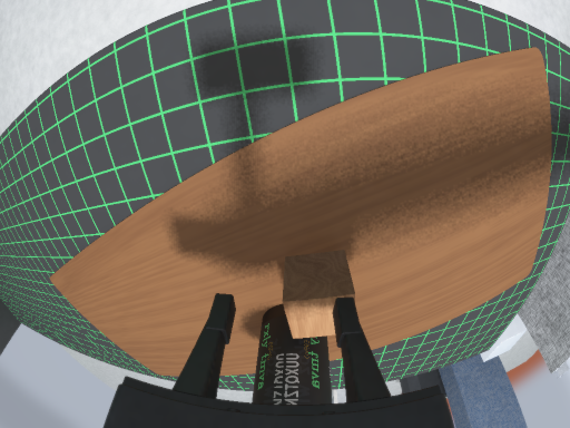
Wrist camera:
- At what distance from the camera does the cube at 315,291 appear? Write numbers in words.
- One hundred fifty-four millimetres.
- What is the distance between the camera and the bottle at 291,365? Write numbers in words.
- One hundred sixty-three millimetres.
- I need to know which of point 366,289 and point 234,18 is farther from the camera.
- Point 366,289.
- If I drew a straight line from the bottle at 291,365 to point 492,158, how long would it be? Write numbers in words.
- Two hundred thirty-one millimetres.
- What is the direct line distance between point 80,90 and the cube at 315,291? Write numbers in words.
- Two hundred forty millimetres.
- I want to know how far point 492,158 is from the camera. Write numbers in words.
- One hundred forty millimetres.
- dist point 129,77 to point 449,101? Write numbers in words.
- Two hundred twenty-one millimetres.
